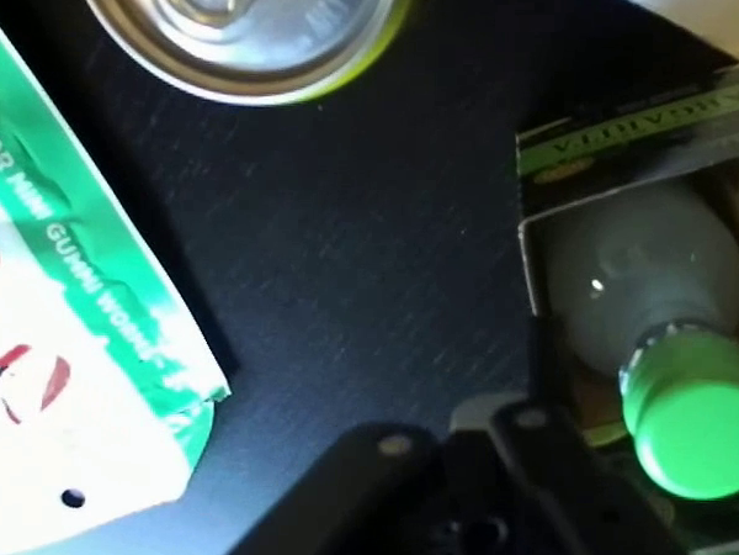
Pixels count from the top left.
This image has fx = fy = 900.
Q: The surface at (617, 364) to the green-capped bottle at (694, 387), how far, in cm? No need to be exact.
A: 4
Q: From the camera, how far is the surface at (696, 423), in cm? No need to be exact.
A: 14
Q: Say whether the surface at (501, 526) sits closer to the lens than the surface at (94, 345) does.
A: yes
